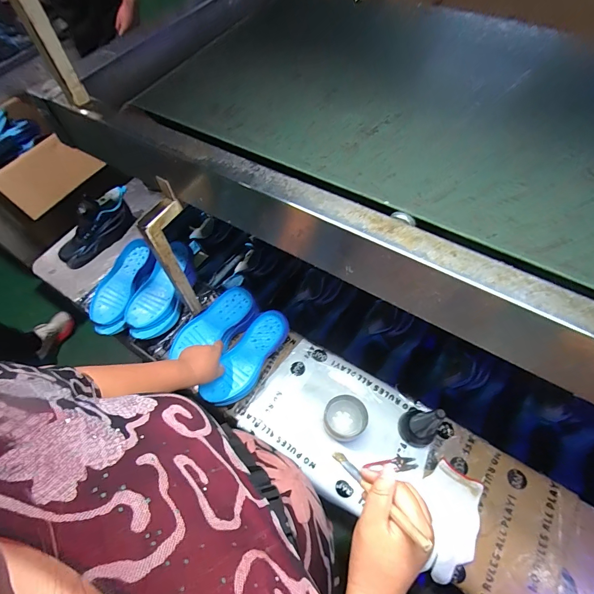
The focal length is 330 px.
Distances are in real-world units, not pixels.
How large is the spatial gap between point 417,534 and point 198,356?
1.489ft

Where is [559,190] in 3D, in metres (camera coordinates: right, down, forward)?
(0.307, -0.121, 0.422)

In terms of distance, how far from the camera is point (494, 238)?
1.244ft

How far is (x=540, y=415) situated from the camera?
701mm

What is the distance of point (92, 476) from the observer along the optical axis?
19.2 cm

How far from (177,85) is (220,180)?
0.264 meters

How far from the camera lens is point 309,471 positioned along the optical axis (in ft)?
2.019

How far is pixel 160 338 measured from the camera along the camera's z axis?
0.765 meters

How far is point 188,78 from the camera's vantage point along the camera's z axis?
0.589 m

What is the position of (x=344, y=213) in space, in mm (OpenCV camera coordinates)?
(52, -94, 395)

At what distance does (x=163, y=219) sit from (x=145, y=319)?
32.8cm

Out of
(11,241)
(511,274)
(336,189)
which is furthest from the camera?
(11,241)

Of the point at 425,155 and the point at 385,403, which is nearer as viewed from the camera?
the point at 425,155

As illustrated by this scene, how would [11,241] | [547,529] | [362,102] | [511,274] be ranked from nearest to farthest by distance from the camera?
[511,274] < [362,102] < [547,529] < [11,241]

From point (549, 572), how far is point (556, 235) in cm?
57.2

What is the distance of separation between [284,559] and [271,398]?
18.14 inches

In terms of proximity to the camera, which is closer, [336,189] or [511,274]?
[511,274]

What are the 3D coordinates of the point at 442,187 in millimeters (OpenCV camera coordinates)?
(173, -129, 422)

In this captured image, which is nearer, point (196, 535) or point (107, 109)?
point (196, 535)

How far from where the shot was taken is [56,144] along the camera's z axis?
111.6cm

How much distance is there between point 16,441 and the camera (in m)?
0.180

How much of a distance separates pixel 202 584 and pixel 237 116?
21.89 inches

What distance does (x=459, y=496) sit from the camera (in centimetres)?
59.0
